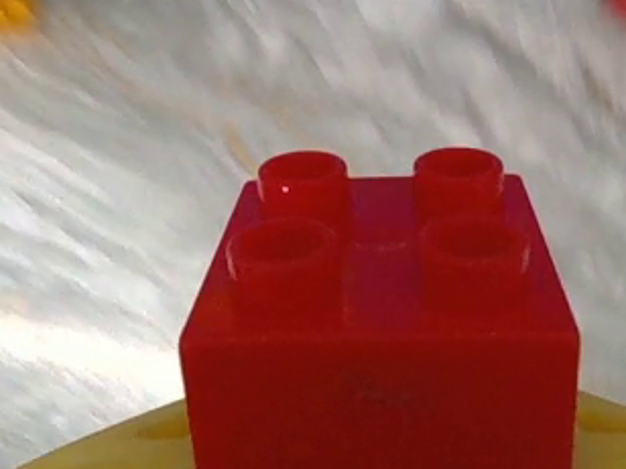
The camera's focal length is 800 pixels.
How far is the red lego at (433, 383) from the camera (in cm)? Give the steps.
Actual size ≈ 3.0 cm
Endpoints: (185, 383), (576, 383)
Size in the image = 576 - 185 = 391 px
Distance from the camera = focal length × actual size / size in the image = 800 × 3.0 / 391 = 6.1 cm
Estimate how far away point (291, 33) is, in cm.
23.0
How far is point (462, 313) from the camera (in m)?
0.062
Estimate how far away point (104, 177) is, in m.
0.238
